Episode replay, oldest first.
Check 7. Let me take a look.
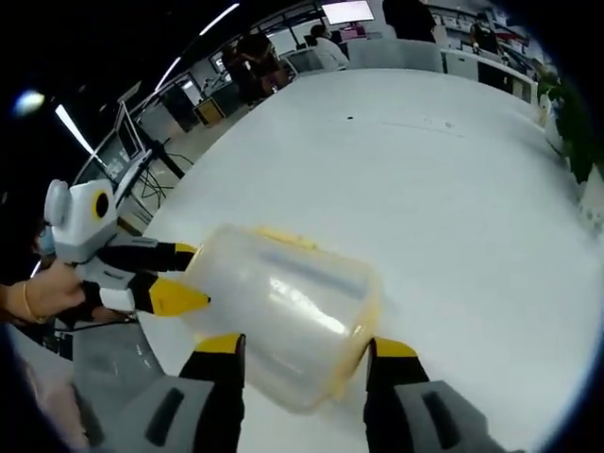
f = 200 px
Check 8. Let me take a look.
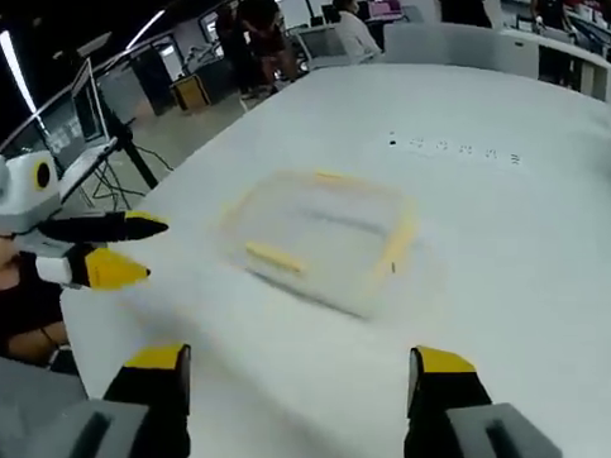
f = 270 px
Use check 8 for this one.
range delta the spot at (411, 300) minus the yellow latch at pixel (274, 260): -8.1 centimetres
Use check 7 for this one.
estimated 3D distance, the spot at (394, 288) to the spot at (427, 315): 4.3 centimetres
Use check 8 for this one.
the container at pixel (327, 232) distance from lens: 31.7 centimetres
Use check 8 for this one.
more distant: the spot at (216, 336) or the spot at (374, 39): the spot at (374, 39)
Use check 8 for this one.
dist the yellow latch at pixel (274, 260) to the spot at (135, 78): 620.4 centimetres
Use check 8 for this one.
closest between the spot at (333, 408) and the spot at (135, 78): the spot at (333, 408)
